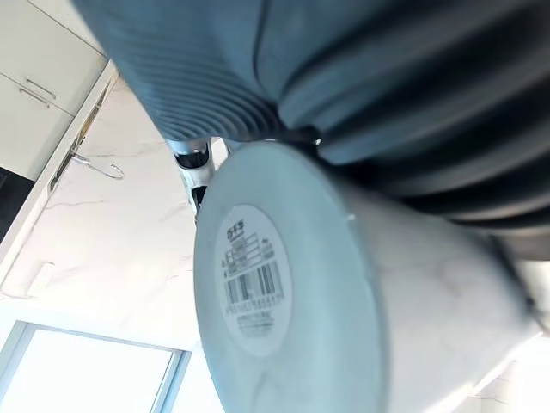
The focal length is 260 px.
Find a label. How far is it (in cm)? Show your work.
Location: (253, 274)
Edges: (245, 205), (261, 356)
Span in the image = √((261 − 245)² + (356 − 205)²) = 152 px
Real span ≈ 4.5 cm
Distance = focal length × real span / span in the image = 260 × 4.5 / 152 = 7.7 cm
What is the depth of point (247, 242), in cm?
8.1
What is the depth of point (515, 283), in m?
0.068
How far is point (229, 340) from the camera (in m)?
0.088
